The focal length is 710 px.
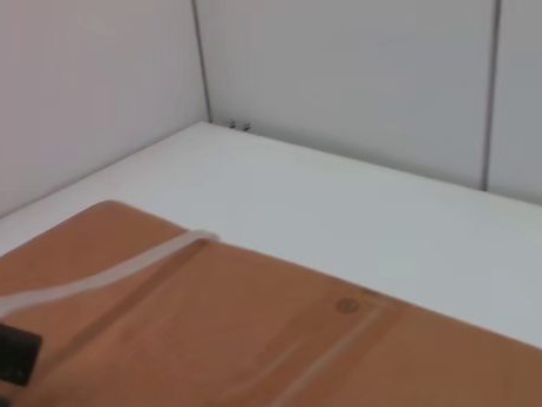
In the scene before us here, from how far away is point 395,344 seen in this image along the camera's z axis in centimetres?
49.6

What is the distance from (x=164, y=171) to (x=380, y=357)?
0.42 metres

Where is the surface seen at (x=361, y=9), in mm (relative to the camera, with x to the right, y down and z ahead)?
(91, -194, 722)

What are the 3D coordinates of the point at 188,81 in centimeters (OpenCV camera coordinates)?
(-10.8, -15.9, 93.2)

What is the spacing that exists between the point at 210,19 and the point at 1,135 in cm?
29.5

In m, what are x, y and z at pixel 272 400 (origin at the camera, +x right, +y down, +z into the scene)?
(0.001, 0.129, 0.464)

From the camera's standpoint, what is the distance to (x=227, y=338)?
0.53 meters

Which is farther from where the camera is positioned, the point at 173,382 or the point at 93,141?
the point at 93,141

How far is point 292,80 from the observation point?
0.83 meters

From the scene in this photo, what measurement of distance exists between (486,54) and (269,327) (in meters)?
0.32

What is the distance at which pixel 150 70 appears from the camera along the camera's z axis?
879 mm

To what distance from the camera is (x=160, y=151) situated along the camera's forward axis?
88.2 cm

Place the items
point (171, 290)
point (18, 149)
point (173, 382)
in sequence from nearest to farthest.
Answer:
1. point (173, 382)
2. point (171, 290)
3. point (18, 149)

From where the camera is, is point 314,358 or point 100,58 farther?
point 100,58

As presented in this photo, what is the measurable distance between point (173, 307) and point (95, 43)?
37.6 centimetres

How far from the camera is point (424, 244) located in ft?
2.06

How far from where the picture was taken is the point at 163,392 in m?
0.48

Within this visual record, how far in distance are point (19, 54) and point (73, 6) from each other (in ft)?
0.27

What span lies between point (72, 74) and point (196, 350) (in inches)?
16.10

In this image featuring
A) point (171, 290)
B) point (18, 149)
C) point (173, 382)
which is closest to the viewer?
point (173, 382)

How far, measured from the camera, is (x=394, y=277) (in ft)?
1.92

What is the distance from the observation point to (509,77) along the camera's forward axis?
0.63 m

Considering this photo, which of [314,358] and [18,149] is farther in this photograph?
[18,149]
